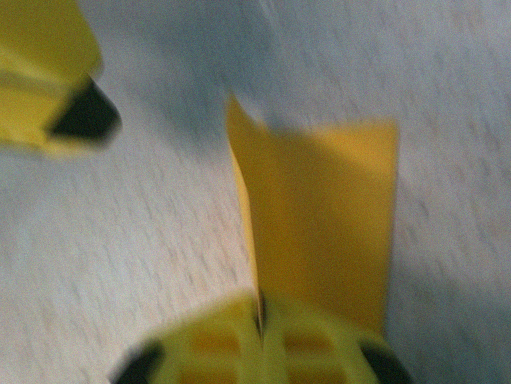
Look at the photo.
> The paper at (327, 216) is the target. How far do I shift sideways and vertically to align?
Approximately 0.029 m right and 0.004 m up.
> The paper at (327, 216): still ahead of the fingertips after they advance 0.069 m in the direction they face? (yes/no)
No
